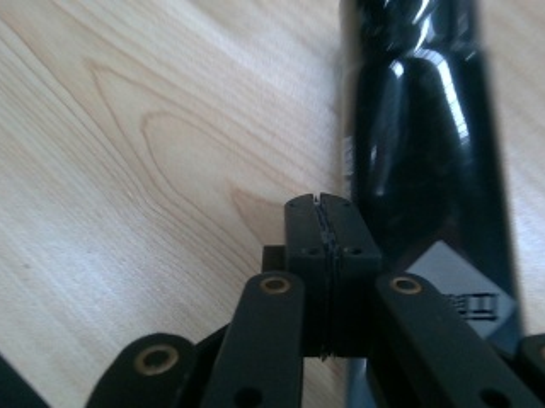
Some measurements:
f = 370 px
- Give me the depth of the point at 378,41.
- ~9.9 cm
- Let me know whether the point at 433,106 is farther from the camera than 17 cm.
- No
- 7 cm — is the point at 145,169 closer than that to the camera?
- No
